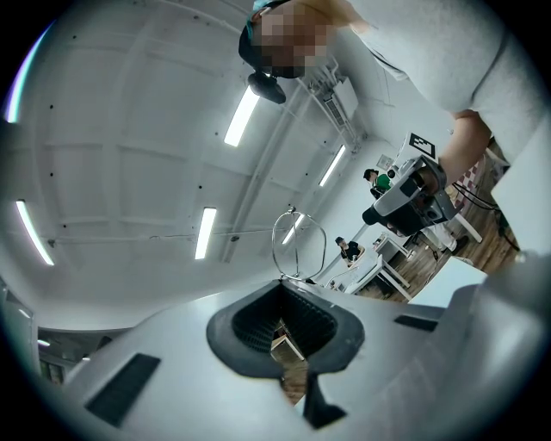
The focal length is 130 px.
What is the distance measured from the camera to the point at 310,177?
3.969 metres

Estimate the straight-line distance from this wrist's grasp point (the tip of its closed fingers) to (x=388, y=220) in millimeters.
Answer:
156

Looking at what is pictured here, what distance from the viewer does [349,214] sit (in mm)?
4226

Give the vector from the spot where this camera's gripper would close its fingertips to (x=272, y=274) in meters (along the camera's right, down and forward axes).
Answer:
(-0.192, 1.864, 4.139)

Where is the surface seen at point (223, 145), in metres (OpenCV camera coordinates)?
(-0.993, -1.347, 2.080)

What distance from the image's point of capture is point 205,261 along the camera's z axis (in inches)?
129.60

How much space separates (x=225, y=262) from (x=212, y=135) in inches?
129.29

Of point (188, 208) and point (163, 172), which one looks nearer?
point (163, 172)

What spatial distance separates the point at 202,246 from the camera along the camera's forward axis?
2064 mm

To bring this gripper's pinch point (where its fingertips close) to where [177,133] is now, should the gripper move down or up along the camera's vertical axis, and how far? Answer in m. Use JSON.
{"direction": "up", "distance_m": 1.390}

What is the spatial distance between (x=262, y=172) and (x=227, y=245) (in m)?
2.049

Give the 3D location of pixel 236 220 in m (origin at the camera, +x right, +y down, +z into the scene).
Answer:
(-0.999, 0.032, 3.033)

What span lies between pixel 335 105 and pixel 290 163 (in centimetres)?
180.7

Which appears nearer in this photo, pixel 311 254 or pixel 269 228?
pixel 269 228

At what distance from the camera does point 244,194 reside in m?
2.992

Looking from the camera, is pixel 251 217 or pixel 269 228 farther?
pixel 269 228

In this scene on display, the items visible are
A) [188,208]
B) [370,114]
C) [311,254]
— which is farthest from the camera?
[311,254]

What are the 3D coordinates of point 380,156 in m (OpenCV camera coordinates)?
(3.570, -2.184, 3.573)

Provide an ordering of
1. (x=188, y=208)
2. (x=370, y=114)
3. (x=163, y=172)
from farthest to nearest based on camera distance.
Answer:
(x=370, y=114) → (x=188, y=208) → (x=163, y=172)

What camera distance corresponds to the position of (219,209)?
2792 millimetres

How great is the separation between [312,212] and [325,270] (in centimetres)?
231.7

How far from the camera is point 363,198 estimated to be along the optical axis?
12.887ft

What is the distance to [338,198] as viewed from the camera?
4.502 metres

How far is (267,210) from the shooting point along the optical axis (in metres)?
3.665

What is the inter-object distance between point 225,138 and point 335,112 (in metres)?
2.885

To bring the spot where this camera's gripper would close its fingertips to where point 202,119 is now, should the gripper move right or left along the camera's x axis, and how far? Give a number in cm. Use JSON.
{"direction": "left", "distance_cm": 121.7}

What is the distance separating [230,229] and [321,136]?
3632 millimetres
